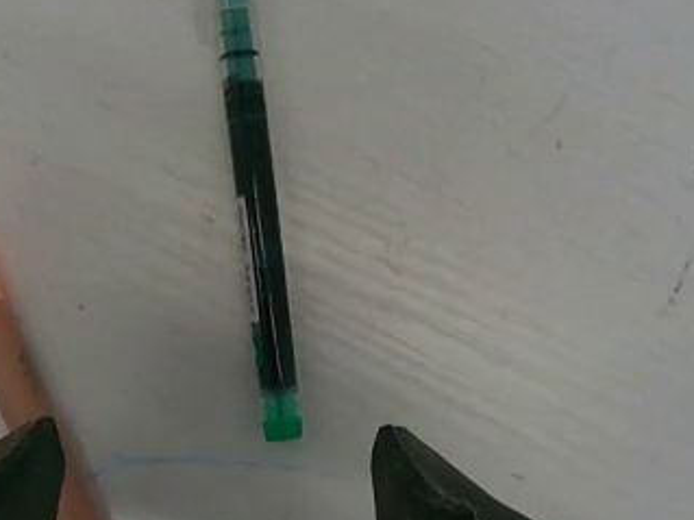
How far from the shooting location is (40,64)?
8.11 inches

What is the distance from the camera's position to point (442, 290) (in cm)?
21.2

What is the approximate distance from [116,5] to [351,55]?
5.8cm

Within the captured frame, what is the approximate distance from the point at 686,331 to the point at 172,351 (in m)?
0.126

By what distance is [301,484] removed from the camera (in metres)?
0.206

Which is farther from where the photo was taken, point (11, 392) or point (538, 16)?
point (538, 16)

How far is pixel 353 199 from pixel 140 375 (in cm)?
6.8

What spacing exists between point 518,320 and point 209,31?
4.06 inches

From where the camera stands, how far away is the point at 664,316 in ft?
0.712

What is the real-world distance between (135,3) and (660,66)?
0.128 metres

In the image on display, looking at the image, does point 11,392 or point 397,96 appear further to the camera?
point 397,96

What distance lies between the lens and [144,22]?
209 millimetres

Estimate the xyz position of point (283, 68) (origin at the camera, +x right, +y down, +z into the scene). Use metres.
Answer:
(-0.016, -0.046, 0.212)

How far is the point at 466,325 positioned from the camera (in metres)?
0.212

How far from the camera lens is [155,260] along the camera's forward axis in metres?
0.206

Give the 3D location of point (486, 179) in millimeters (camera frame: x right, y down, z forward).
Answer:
(33, -19, 215)

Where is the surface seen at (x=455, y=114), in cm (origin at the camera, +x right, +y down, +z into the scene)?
(2.6, -3.5, 21.5)

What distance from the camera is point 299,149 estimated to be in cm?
21.1

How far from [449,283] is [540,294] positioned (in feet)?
0.074

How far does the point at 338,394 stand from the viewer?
0.684 feet
